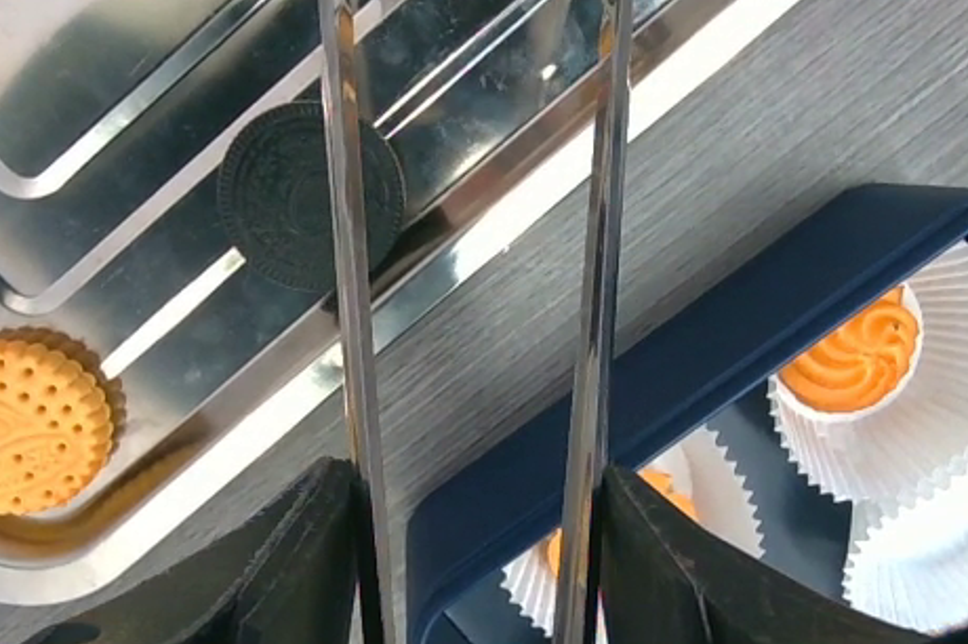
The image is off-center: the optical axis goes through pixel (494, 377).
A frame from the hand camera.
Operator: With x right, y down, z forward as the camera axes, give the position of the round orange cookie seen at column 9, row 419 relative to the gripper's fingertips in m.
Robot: [-0.120, -0.007, 0.060]
